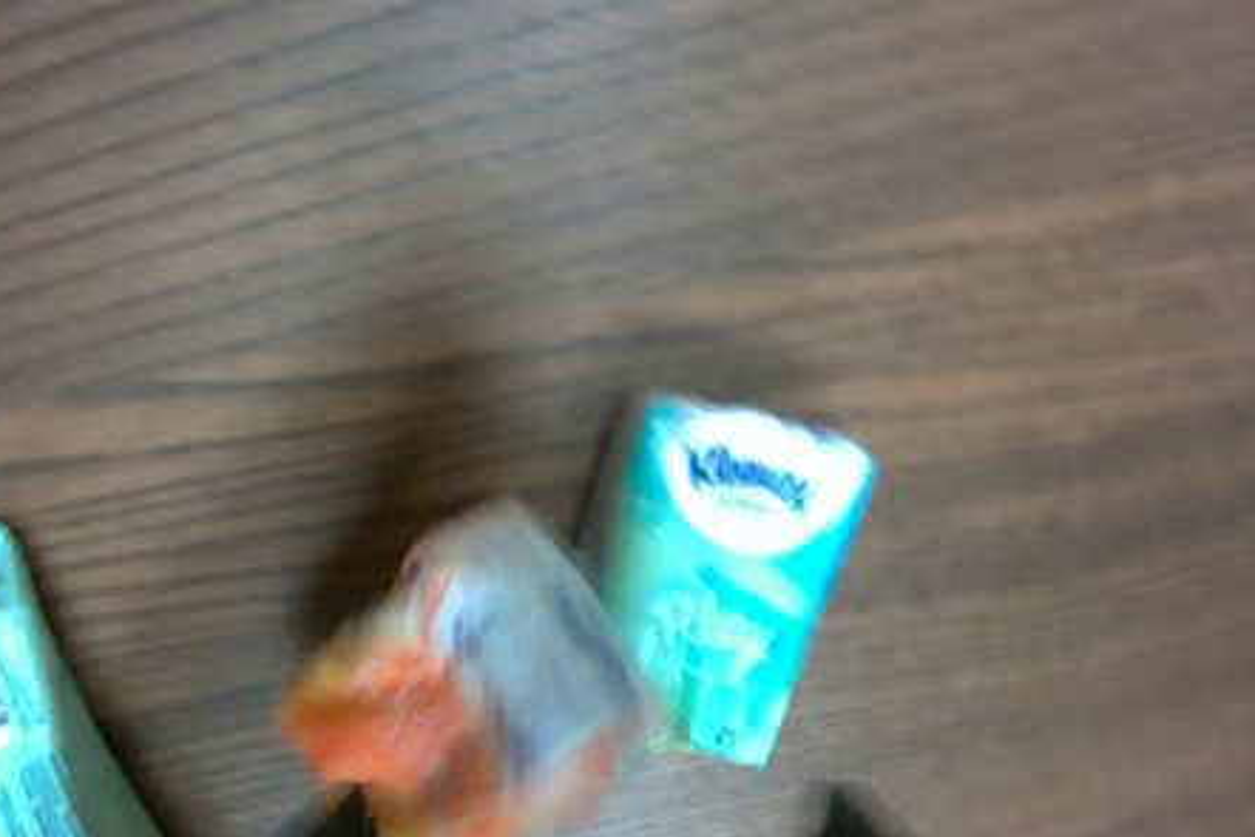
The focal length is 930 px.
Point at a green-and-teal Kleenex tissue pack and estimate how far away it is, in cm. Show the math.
Position in the image: (733, 497)
Edge pixels: (658, 691), (764, 412)
Span in the image = √((764 − 658)² + (691 − 412)²) = 298 px
True span ≈ 6.1 cm
Depth = focal length × true span ÷ span in the image = 930 × 6.1 ÷ 298 = 19.0 cm
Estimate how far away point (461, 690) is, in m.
0.141
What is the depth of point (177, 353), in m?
0.192
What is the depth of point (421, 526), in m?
0.206
